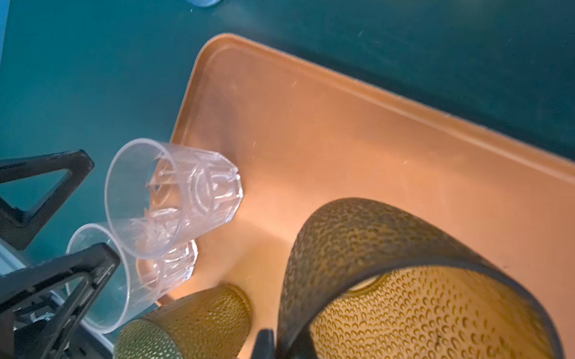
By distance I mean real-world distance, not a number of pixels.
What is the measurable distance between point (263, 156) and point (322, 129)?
60mm

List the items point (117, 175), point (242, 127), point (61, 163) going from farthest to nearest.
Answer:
point (242, 127)
point (117, 175)
point (61, 163)

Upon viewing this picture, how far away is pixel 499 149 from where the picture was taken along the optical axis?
0.735 ft

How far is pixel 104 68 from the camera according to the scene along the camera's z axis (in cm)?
38.1

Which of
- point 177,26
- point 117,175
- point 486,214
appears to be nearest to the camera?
point 486,214

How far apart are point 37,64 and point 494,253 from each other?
22.72 inches

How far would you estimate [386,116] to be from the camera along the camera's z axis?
251 mm

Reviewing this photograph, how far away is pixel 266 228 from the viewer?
298 mm

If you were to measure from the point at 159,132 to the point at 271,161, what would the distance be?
14.2 centimetres

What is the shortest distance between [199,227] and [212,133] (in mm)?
98

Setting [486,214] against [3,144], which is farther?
[3,144]

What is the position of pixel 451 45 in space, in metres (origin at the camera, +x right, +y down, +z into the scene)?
(0.117, -0.090, 0.234)

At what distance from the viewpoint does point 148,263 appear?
27.0 centimetres

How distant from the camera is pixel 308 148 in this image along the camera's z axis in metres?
0.28

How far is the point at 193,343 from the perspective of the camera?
23.3 centimetres

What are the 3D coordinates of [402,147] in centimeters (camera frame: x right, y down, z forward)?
(8.6, -2.3, 24.8)

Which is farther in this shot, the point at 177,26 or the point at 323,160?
the point at 177,26

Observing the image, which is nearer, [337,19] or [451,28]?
[451,28]

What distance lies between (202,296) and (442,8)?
11.18 inches

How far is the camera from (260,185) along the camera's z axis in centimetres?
29.8

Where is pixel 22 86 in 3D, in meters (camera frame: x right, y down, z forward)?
(-0.397, -0.131, 0.456)

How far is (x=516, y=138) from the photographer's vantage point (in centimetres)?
22.3

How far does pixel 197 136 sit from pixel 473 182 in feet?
0.79
